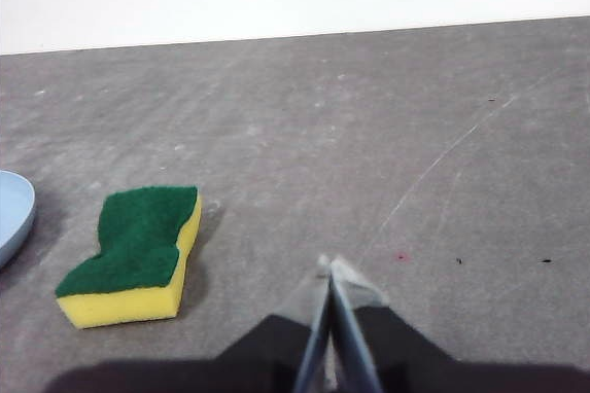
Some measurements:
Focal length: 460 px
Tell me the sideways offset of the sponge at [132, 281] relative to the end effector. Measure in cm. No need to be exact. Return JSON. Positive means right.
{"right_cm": -11}
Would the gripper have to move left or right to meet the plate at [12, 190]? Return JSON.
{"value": "left"}
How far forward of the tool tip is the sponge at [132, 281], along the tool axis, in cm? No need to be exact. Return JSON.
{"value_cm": 11}
